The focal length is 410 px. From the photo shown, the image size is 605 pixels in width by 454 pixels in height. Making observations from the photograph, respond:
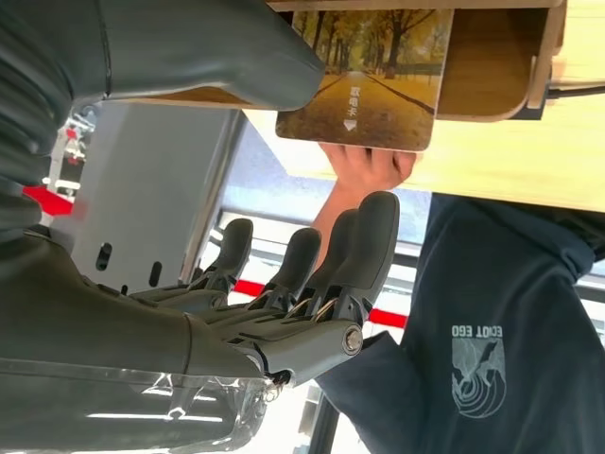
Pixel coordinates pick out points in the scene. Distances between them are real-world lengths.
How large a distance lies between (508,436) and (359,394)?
13.9cm

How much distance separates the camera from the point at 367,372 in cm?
37.9

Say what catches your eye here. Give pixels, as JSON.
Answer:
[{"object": "card", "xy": [363, 78]}]

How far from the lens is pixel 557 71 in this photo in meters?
0.202

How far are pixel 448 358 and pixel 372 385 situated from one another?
78mm

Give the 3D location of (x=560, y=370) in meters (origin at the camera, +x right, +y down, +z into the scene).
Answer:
(0.246, 0.137, 0.375)

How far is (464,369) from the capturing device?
0.378m

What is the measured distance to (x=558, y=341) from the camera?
1.261ft

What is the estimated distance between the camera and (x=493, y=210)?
429mm

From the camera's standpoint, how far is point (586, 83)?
20.5cm

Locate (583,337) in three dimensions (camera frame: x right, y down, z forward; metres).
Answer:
(0.279, 0.109, 0.390)

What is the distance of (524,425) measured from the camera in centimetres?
36.0

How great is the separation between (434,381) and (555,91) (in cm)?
27.8

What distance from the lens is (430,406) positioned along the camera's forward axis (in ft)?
1.234

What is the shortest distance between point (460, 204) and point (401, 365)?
19.1 cm
